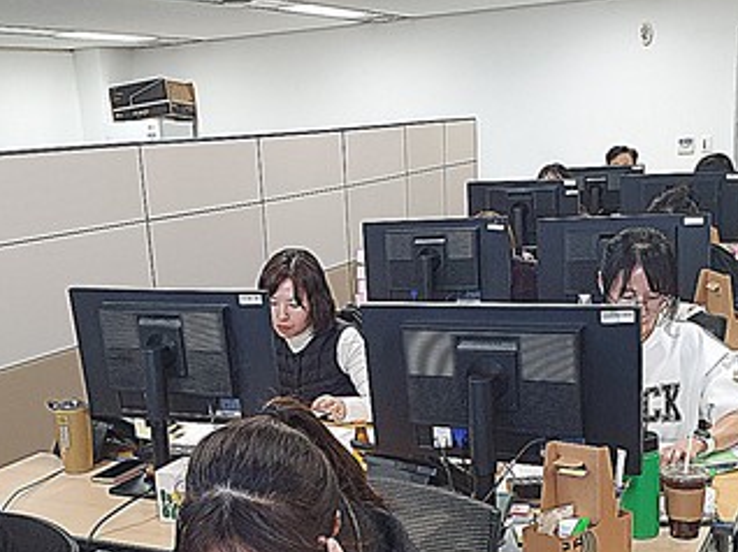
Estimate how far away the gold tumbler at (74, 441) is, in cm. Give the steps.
Edges: (66, 399), (83, 474)
Real size ≈ 20.7 cm
Size in pixels = √((83 − 66)² + (474 − 399)²) = 77 px
Focal length ≈ 1040 px
Depth = focal length × real size / size in pixels = 1040 × 20.7 / 77 = 279.6 cm
